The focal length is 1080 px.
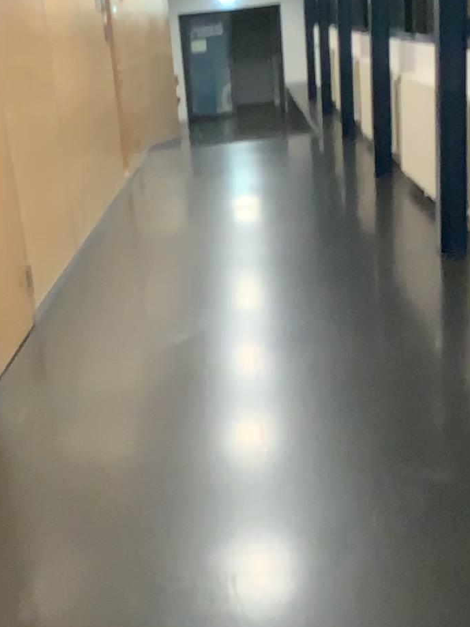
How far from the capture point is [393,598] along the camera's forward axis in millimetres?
2699

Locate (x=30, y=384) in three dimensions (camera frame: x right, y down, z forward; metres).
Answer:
(-0.89, 0.31, 4.67)

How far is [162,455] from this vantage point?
3.75 metres

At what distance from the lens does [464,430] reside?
3756 millimetres

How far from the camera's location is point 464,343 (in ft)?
15.4

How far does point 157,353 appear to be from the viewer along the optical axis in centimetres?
491

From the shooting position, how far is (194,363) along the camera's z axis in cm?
472

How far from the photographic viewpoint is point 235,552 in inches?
118

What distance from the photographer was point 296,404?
4142 millimetres

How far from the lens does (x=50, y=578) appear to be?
9.65 ft
